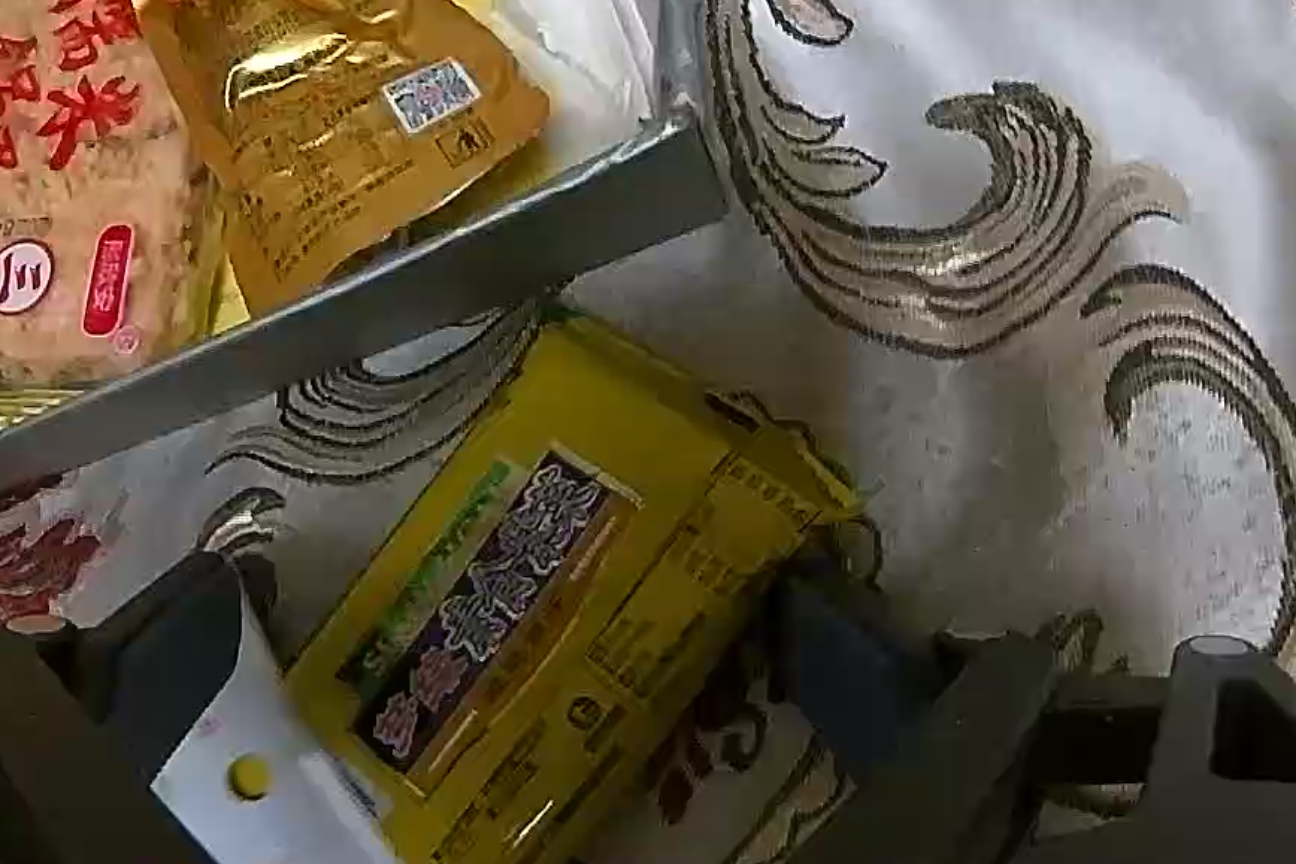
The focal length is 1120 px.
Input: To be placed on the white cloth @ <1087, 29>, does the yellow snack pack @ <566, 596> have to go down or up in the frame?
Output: up
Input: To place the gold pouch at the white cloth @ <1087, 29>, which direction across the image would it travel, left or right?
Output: right
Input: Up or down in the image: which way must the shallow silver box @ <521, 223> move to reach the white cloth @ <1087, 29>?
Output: up
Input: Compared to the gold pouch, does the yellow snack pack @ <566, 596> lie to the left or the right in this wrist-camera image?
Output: right
